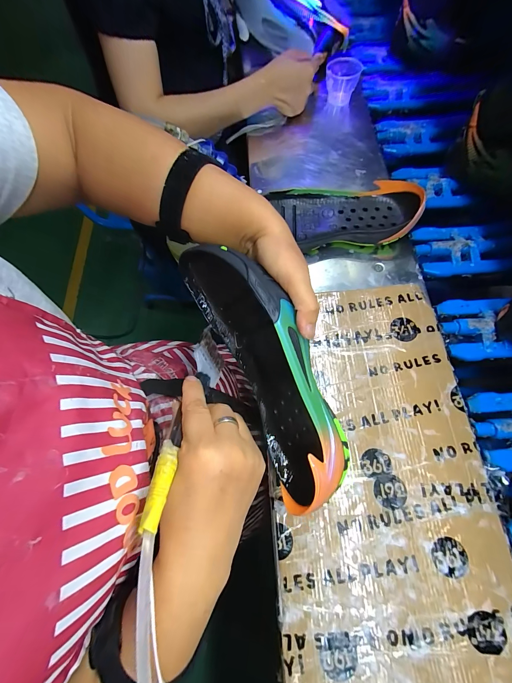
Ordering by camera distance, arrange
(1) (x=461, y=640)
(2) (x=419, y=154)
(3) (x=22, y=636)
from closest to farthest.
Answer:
(3) (x=22, y=636), (1) (x=461, y=640), (2) (x=419, y=154)

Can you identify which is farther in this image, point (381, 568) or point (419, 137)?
point (419, 137)

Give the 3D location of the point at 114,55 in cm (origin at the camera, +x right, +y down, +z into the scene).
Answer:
(-20.7, -41.7, 40.1)

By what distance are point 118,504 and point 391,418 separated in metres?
0.289

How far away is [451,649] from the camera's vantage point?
25.0cm

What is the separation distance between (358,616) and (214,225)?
0.389 meters

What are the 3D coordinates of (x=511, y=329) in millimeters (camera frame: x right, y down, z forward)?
(352, -17, 379)

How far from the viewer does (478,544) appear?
0.277 m

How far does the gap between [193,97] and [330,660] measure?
74.5 cm

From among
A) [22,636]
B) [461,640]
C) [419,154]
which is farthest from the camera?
[419,154]

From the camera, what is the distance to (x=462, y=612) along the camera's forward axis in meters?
0.259

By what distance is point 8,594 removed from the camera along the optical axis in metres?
0.127

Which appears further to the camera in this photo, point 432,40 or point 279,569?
point 432,40

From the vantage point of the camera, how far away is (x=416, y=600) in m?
0.264

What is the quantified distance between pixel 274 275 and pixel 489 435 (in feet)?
1.157

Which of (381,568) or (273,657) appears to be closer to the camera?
(381,568)

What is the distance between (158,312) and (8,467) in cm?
115.3

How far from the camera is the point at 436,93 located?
598 millimetres

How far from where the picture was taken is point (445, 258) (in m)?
0.449

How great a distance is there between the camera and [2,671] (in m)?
0.124

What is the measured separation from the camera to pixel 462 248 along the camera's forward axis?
0.448m

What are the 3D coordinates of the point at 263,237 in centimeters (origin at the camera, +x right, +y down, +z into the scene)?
(0.6, -8.8, 23.4)

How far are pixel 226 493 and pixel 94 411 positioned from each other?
0.105 meters
